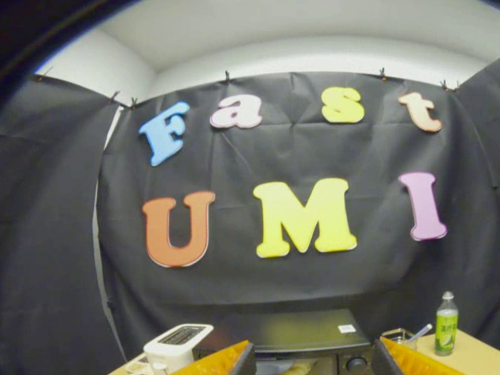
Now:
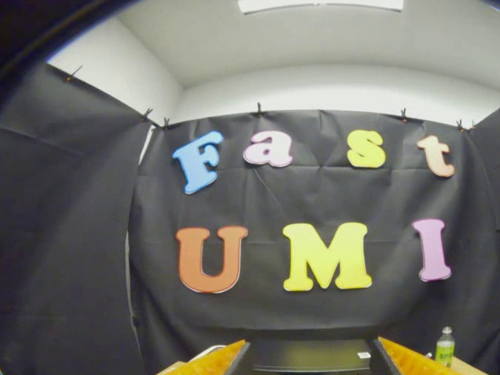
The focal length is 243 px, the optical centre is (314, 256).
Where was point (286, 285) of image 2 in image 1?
[259, 251]
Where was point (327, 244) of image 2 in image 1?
[304, 202]
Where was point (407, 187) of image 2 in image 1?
[390, 142]
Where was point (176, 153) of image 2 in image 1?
[143, 128]
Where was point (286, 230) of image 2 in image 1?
[257, 191]
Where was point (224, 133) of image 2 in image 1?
[190, 102]
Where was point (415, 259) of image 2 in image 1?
[405, 216]
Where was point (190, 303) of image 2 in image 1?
[160, 280]
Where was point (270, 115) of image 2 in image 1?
[238, 82]
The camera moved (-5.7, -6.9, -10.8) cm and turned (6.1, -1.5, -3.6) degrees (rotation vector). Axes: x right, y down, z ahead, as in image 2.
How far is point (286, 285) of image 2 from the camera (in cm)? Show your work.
Match in image 1: (259, 251)
Lens distortion: small
With the camera's turn undone = (259, 251) rotated by (-6.1, 1.5, 3.6) degrees = (265, 274)
Disparity in x = 265 - 286 = -21 px
Pixels from centre = 265 - 314 = -49 px
Depth = (focal length * move right - pixels from centre * move ahead) / disparity = (243 * (-5.7) - (-49) * (-10.8)) / (-21) = (-1385.1 - 529.2) / (-21) = -1914.3 / (-21) = 91.2 cm
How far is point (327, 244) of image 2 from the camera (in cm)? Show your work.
Match in image 1: (304, 202)
Lens distortion: too large to triangulate
Depth ≈ 97.6 cm
